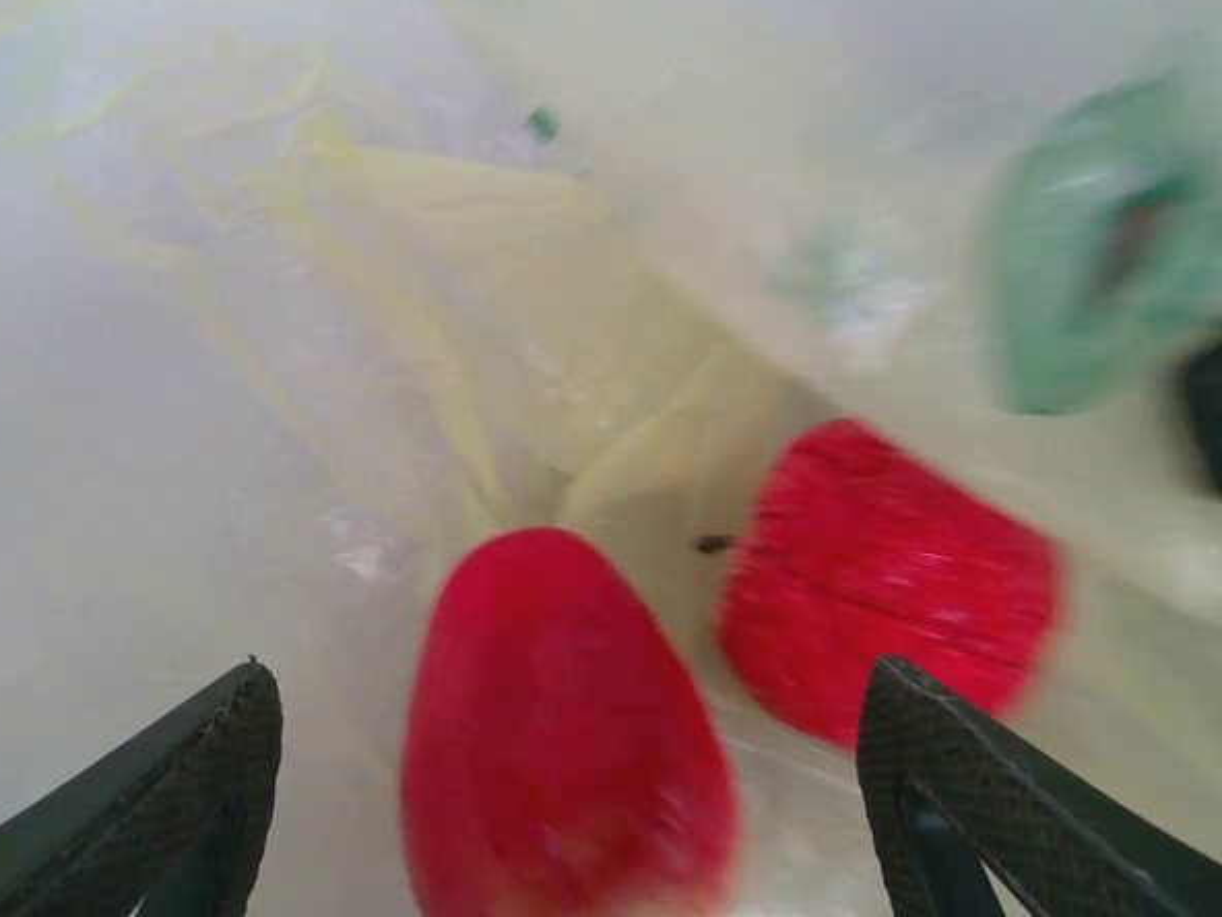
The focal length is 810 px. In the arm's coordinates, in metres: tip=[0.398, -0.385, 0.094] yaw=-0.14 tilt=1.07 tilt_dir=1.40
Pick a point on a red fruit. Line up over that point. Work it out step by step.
Red fruit: at (865, 560)
Spot straight below the gripper: (559, 759)
Gap right in the picture ≈ 0.055 m
Gap up in the picture ≈ 0.033 m
Picture right, in the arm's axes = (cos(yaw), sin(yaw)) = (cos(-0.14), sin(-0.14)) = (0.990, -0.140)
Picture up, in the arm's axes = (-sin(yaw), cos(yaw)) = (0.140, 0.990)
Move = gap right × picture right + gap up × picture up = 0.055 × (0.990, -0.140) + 0.033 × (0.140, 0.990) = (0.059, 0.025) m
Goal = tip + move = (0.398, -0.385) + (0.059, 0.025) = (0.457, -0.360) m
Length of the move = √(0.059² + 0.025²) = 0.064 m
Lined up to begin with (within 0.02 m)? 0.064 ≥ 0.02, so no
